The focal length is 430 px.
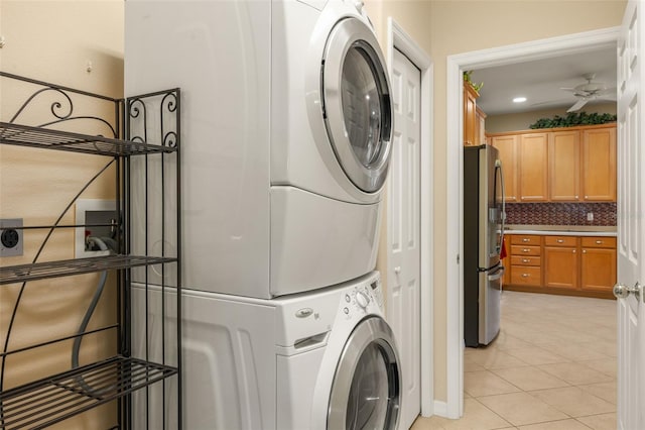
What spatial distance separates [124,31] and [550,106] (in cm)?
696

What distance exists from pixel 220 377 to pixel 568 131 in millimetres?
6858

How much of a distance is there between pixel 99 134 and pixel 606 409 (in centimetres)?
327

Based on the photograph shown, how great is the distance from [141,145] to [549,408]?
2.92 metres

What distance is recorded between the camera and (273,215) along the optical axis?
3.54 feet

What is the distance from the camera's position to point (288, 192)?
107 centimetres

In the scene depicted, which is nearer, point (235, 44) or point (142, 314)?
point (235, 44)

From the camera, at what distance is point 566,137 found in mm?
6535

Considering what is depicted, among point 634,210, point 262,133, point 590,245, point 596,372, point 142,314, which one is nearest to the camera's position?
point 262,133

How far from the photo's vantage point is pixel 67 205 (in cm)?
130

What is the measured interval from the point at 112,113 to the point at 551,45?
89.0 inches

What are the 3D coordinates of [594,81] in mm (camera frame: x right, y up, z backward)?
(3416, 1680, -5469)

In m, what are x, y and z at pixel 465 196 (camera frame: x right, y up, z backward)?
(1.26, 0.16, -3.85)

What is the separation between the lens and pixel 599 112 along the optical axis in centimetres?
657

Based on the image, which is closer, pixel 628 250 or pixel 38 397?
pixel 38 397

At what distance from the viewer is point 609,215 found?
257 inches

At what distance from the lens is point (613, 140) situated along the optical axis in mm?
6230

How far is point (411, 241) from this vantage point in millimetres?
2551

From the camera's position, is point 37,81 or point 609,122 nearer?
point 37,81

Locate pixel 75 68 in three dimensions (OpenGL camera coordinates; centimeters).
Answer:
(-75, 44, -131)

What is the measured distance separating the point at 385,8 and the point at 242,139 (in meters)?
1.29

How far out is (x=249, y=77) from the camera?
3.65 feet

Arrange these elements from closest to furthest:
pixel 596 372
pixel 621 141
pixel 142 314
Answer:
pixel 142 314
pixel 621 141
pixel 596 372
